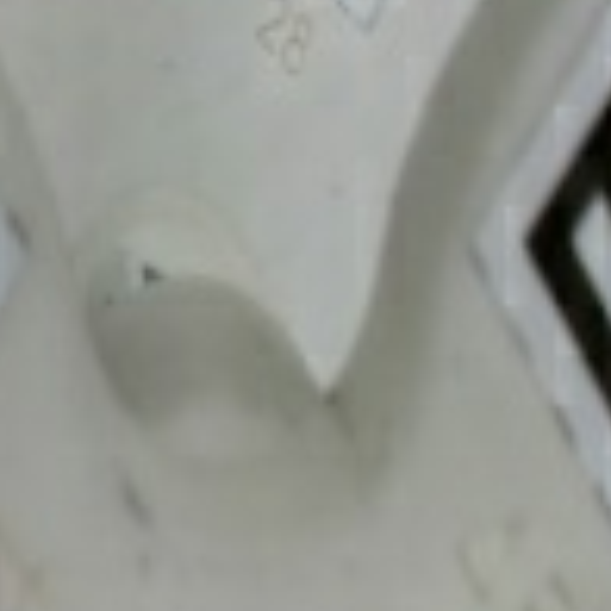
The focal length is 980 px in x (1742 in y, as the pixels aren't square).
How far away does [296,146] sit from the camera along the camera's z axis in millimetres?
179

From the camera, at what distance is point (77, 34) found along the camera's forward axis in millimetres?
169

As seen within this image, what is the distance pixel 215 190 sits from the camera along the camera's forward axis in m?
0.176

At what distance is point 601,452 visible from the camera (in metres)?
0.062

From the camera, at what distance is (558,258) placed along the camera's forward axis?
0.059 meters

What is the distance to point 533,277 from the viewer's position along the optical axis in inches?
2.33

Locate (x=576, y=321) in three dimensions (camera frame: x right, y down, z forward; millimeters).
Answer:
(16, 0, 60)

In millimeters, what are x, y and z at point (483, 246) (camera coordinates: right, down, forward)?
(10, -2, 58)

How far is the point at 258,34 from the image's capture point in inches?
6.90

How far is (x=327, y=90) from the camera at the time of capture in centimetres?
17.9

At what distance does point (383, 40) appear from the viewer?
0.180 metres
